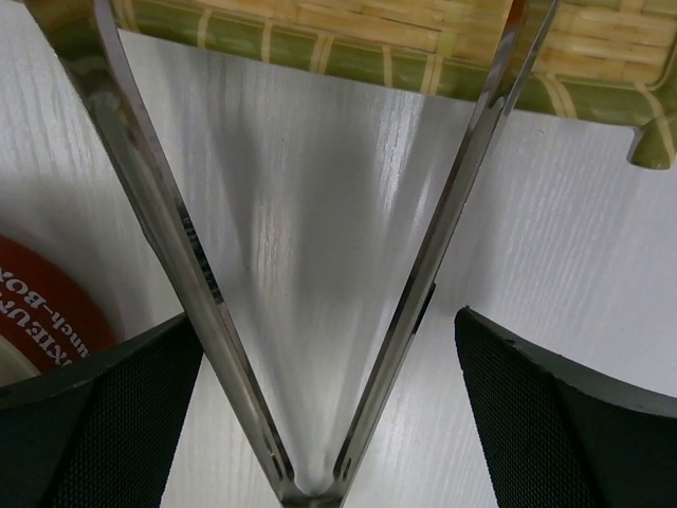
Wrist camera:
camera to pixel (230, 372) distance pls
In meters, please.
0.125 meters
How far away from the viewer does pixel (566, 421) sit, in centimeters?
7.8 centimeters
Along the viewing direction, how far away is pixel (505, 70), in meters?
0.104 meters
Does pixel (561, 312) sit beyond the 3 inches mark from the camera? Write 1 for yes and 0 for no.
1
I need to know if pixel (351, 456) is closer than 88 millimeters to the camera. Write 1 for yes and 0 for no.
0
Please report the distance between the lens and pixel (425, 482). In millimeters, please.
191 millimeters
